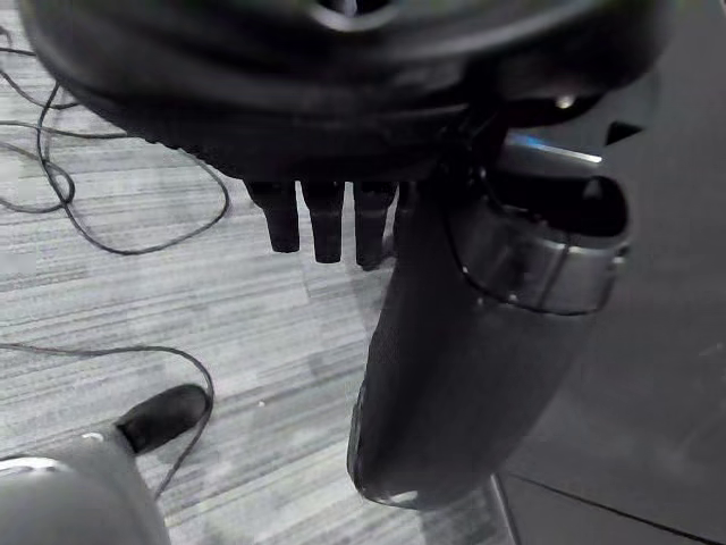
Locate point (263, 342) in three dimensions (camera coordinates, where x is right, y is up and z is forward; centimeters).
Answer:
(-21.5, -10.8, 63.9)

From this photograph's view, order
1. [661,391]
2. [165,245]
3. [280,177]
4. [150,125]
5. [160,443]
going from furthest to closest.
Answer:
[165,245], [160,443], [661,391], [280,177], [150,125]

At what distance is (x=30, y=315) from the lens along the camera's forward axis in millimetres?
526

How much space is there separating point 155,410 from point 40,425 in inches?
6.23

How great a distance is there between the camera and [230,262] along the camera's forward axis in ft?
2.15

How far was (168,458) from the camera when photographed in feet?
1.79

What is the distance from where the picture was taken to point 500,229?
0.05 metres

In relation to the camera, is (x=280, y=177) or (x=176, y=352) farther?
(x=176, y=352)

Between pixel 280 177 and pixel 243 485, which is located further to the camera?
pixel 243 485

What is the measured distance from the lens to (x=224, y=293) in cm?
63.6

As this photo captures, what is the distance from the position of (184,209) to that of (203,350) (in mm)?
265

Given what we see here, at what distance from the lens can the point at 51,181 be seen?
1.908ft

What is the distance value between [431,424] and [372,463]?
0.03 m

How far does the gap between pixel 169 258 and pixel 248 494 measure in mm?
428

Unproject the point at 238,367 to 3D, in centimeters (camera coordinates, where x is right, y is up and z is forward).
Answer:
(-25.1, -14.8, 61.4)

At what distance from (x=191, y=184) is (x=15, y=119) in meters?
0.29

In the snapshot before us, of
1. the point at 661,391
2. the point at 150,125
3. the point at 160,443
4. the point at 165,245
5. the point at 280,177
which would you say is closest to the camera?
the point at 150,125

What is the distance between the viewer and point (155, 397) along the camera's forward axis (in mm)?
547

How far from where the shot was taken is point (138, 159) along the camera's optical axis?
641 millimetres

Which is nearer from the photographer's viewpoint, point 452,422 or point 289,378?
point 452,422

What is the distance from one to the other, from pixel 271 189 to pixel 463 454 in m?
0.09

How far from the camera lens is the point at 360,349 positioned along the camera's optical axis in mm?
703

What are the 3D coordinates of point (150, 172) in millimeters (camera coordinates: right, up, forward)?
(-426, 208, 643)
